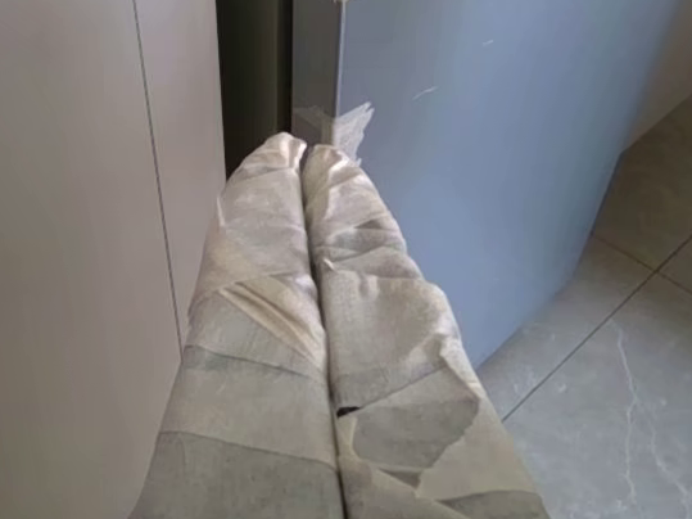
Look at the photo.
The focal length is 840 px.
Of pixel (x=589, y=109) and pixel (x=349, y=48), the camera is closer to pixel (x=349, y=48).
Relative to the camera, pixel (x=560, y=248) sits at a depth of 1.234 m.
The 3D distance between pixel (x=553, y=388) and pixel (x=589, y=109) comes to 0.459 m.
A straight line from pixel (x=489, y=7) to pixel (x=18, y=150) would be 0.387 m long.
The actual distance between pixel (x=449, y=61) and pixel (x=560, y=248) is close to 0.606 m.
In this image, the depth of pixel (x=489, y=7) is roughly 0.685 m.
Seen from the camera, pixel (x=449, y=61) lies at a depth of 0.683 m.
Pixel (x=553, y=388) and pixel (x=18, y=150) differ in depth, and the closer of them is pixel (x=18, y=150).
